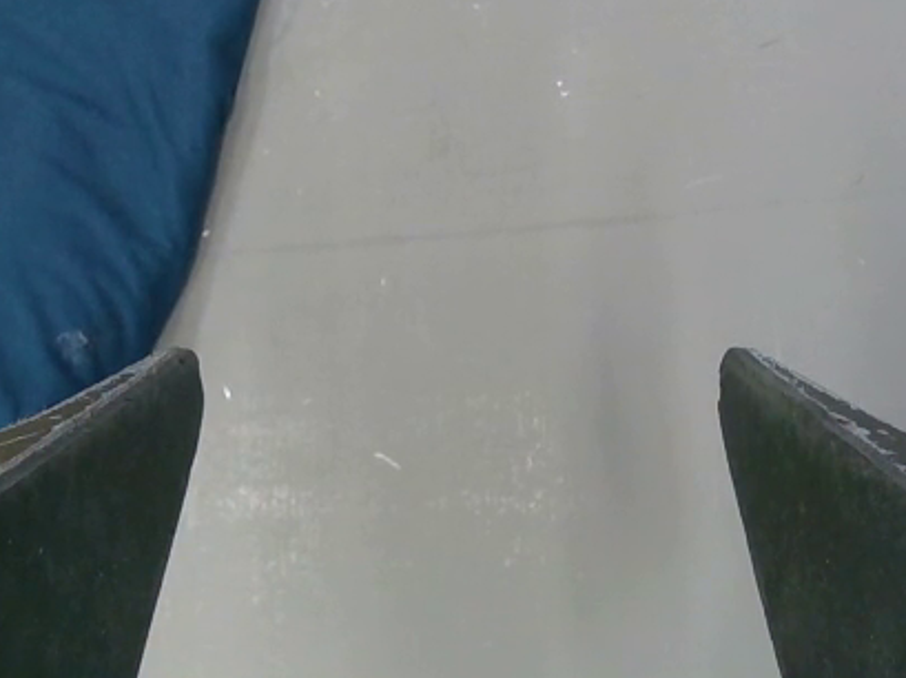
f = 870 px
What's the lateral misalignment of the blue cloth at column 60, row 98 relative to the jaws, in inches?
7.2 inches left, more or less.
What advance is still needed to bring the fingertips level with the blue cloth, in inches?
It's 8.6 inches.
